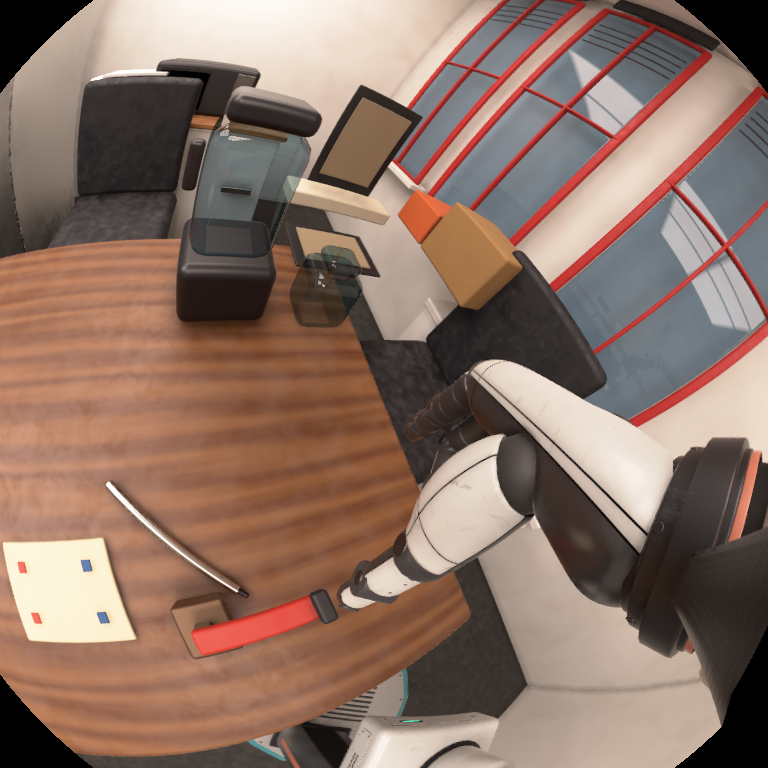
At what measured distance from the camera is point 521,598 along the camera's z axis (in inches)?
44.87

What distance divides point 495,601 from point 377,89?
360.3cm

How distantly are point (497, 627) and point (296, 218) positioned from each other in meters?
3.296

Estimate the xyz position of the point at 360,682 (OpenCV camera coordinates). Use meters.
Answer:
(-0.035, 0.448, 0.269)

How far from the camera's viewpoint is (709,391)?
0.529 metres

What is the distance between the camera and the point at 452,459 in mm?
111

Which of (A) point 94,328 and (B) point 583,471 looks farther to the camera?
(A) point 94,328

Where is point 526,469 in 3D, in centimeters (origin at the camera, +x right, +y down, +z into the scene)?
(4.8, 2.9, 8.7)

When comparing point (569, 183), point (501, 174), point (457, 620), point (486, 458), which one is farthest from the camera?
point (501, 174)

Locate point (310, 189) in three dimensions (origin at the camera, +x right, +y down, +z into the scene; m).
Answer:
(-0.259, -0.686, 0.843)

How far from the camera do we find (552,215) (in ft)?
3.039

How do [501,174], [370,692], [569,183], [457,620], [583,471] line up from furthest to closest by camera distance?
1. [501,174]
2. [569,183]
3. [370,692]
4. [457,620]
5. [583,471]

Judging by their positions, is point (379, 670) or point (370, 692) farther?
point (370, 692)

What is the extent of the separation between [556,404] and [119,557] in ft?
1.531

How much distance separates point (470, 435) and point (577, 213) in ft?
3.933

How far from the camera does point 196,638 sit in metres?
0.159

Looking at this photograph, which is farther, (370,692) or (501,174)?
(501,174)

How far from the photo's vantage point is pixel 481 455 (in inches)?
3.91

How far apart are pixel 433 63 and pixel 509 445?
2574mm

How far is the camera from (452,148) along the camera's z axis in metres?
1.236

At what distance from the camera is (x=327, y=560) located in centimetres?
36.5

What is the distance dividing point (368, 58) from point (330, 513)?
2.643 m

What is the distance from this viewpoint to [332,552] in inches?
14.78
